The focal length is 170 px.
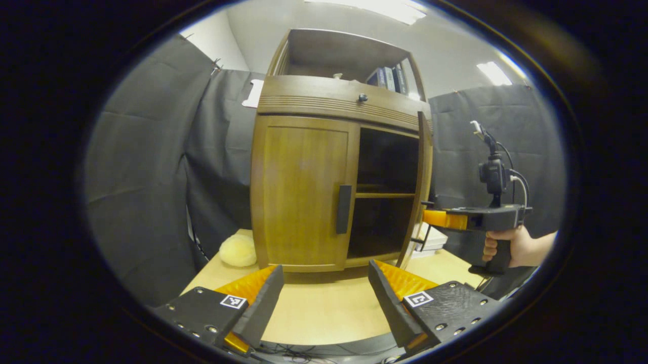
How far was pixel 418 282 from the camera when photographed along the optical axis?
0.08m

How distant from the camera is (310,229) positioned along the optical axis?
1.141 ft

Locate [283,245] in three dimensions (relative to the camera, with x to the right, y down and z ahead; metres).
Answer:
(-0.093, 0.161, 0.345)

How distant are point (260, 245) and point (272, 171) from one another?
19.8 cm

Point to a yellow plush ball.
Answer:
(238, 251)

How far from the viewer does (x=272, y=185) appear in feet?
1.05

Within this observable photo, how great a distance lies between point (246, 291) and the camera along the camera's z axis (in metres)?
0.07

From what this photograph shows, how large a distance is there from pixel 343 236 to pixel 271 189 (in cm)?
20.6

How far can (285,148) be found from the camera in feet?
1.02

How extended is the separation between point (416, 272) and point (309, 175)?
0.50 m

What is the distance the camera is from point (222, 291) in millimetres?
65

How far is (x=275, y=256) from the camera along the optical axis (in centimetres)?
34.7

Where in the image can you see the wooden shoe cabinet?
(304, 101)

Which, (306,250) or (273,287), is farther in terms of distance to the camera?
(306,250)

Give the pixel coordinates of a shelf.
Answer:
(385, 194)

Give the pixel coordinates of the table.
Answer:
(324,313)

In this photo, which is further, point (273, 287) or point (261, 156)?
point (261, 156)

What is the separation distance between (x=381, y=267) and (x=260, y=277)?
9.6 cm

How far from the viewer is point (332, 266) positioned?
37.4cm

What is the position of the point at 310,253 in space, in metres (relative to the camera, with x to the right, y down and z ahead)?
(-0.032, 0.190, 0.359)
